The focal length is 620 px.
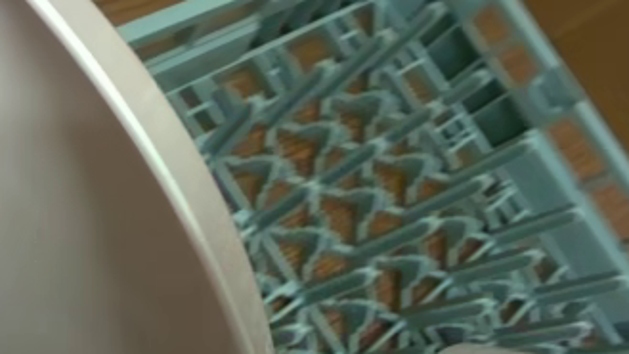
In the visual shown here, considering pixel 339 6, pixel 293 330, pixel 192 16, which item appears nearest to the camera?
pixel 192 16

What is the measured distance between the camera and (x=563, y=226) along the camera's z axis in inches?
18.68

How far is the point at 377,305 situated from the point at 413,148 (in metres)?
0.13

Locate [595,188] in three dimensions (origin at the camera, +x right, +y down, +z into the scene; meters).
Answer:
(0.197, 0.008, 0.448)

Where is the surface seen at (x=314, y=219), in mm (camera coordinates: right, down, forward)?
(-1, 27, 404)

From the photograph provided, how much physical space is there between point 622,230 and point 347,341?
216mm

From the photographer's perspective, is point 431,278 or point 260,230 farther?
point 431,278

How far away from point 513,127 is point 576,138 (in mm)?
45

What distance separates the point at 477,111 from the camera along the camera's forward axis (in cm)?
48.6

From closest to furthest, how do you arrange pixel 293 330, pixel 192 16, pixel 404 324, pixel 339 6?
pixel 192 16
pixel 293 330
pixel 404 324
pixel 339 6

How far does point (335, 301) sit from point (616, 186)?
0.692 ft

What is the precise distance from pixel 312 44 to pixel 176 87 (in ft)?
0.40

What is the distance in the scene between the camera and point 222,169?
383mm

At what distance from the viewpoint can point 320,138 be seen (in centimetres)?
42.3

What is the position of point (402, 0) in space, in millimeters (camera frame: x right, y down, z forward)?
(66, -134, 478)

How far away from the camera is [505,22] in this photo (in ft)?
1.44

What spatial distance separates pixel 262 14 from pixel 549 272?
0.30 metres

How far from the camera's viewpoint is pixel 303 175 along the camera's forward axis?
0.42m

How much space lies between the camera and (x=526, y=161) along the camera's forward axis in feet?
1.55

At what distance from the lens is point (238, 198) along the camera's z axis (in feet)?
1.25

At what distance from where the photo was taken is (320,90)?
16.74 inches

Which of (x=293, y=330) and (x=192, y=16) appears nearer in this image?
(x=192, y=16)

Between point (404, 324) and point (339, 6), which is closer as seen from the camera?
point (404, 324)
